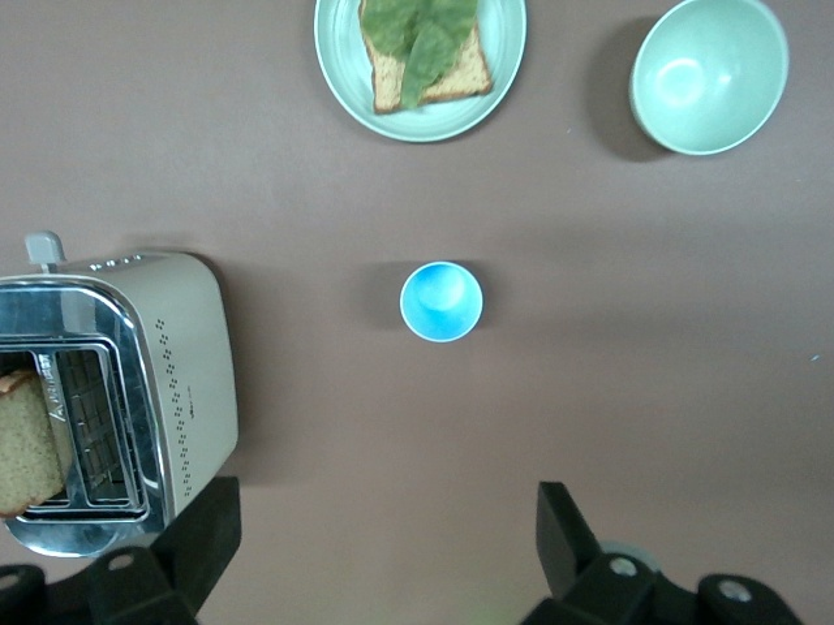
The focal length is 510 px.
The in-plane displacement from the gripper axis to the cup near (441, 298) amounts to 0.03 m to the right and 0.05 m up.
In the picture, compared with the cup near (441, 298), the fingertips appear lower.
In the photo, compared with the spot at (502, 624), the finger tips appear higher.
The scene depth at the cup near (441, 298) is 0.55 m.
